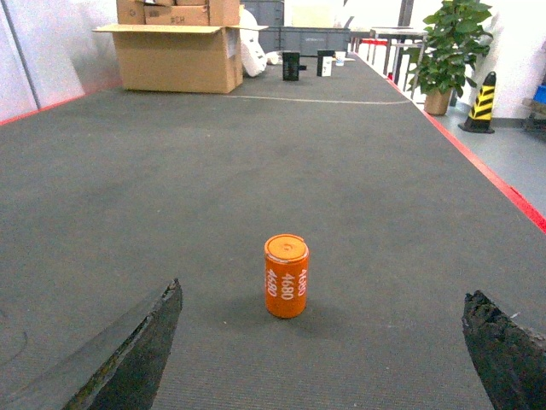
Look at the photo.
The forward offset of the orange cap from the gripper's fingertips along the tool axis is one hundred eighty-one millimetres.
